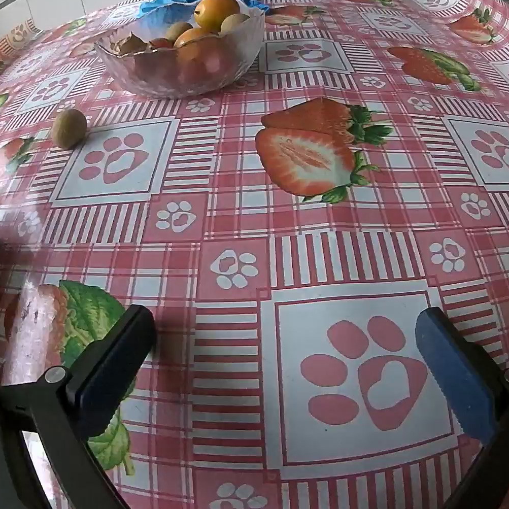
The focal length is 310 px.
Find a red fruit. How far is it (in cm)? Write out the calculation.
Position in the image: (307, 163)
Endpoints: (261, 160), (353, 167)
Apparent size = sqrt((353 - 261)^2 + (167 - 160)^2) = 92 px
Real size ≈ 4.9 cm
Distance from the camera = focal length * real size / apparent size = 310 * 4.9 / 92 = 16.5 cm
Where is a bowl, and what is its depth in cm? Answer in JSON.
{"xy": [205, 65], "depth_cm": 17.6}
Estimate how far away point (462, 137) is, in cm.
18.3
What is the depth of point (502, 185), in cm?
15.8
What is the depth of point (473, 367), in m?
0.07
